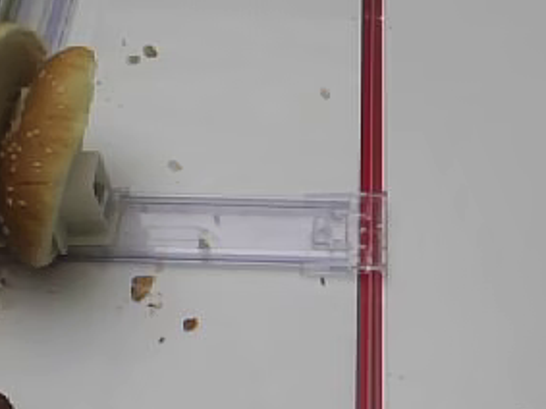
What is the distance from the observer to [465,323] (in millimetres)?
382

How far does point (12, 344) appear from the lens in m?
0.385

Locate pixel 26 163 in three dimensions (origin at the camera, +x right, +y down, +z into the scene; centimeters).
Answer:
(-8.9, -1.5, 34.2)

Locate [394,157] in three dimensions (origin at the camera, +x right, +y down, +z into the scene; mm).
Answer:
(56, -22, 433)

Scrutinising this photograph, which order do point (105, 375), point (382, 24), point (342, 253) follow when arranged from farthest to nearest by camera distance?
point (382, 24)
point (342, 253)
point (105, 375)

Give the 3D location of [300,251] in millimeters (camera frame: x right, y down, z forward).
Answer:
(12, 20, 405)

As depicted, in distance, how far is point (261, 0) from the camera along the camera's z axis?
1.636ft

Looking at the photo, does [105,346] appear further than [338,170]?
No

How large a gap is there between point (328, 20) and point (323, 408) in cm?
21.5

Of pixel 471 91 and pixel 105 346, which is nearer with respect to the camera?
pixel 105 346

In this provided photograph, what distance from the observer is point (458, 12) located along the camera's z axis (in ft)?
1.600

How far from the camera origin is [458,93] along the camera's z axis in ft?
1.491

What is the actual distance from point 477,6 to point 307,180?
0.474 feet

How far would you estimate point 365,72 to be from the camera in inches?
18.33

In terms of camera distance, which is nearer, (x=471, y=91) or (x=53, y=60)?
(x=53, y=60)

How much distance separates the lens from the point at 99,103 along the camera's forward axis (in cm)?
46.1

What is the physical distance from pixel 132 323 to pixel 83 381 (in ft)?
0.098

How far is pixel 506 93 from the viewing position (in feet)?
1.486

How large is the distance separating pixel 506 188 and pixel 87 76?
19.0cm

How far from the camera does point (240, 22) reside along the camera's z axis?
0.489 metres

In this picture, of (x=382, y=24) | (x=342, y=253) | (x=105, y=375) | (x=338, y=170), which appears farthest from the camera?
(x=382, y=24)

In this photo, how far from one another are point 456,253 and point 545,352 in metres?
0.056

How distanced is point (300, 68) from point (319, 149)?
53 millimetres
